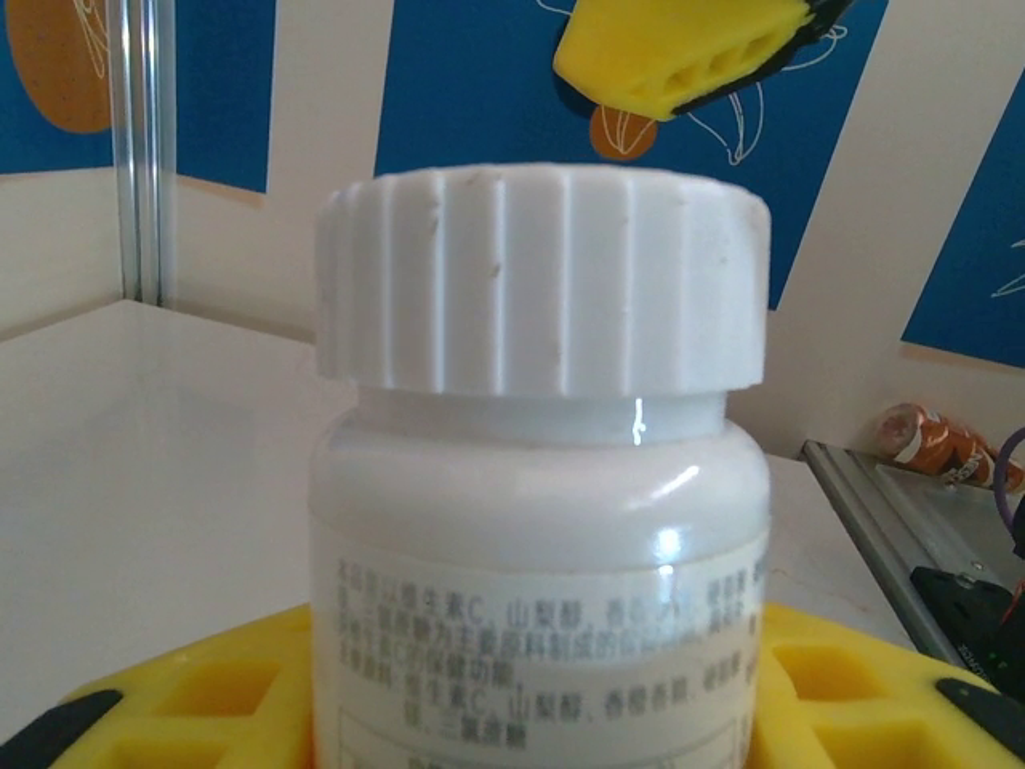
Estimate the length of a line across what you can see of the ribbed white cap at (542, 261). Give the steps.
Actual span ≈ 1.6 cm
Edge pixels: (542, 165), (542, 396)
Span in pixels = 396 - 165 = 231 px
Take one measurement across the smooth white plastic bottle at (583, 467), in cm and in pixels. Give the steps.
Actual span ≈ 4.1 cm
Edge pixels: (313, 467), (766, 467)
Span in pixels = 766 - 313 = 453 px
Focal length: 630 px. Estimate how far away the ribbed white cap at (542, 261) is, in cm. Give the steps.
Distance from the camera = focal length · actual span / span in pixels = 630 · 1.6 / 231 = 4.4 cm
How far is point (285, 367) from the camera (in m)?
0.571
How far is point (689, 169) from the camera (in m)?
0.581
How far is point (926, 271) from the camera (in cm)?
58.3
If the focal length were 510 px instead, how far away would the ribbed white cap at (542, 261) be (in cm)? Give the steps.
Distance from the camera = focal length · actual span / span in pixels = 510 · 1.6 / 231 = 3.5 cm
